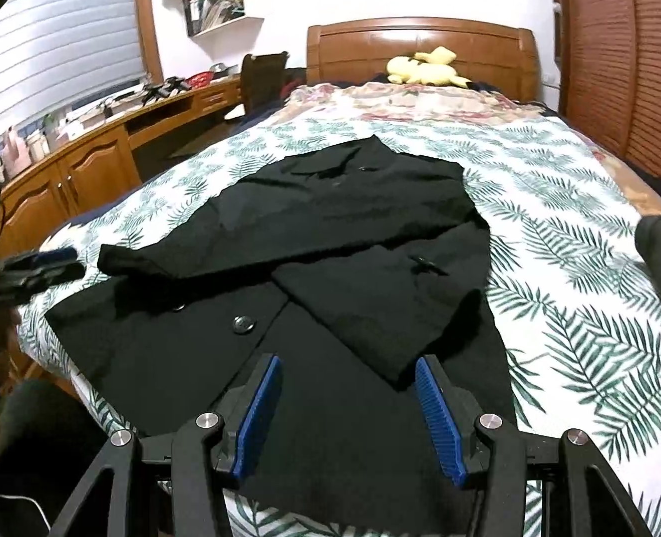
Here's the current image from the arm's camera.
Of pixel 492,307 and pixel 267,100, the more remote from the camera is pixel 267,100.
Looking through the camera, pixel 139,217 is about 54 cm away.
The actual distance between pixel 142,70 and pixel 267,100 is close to 99 cm.
